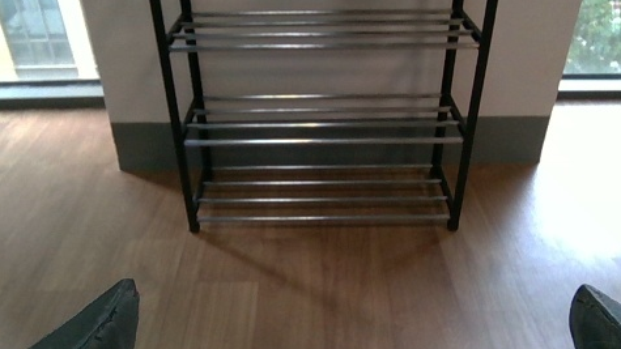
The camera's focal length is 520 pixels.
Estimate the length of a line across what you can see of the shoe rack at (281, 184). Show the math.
True size ≈ 49.2 cm
Edges: (156, 50), (488, 45)
Size in pixels = √((488 - 156)² + (50 - 45)²) = 332 px
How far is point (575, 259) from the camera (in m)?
0.890
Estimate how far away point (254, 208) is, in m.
1.019
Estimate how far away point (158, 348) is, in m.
0.744
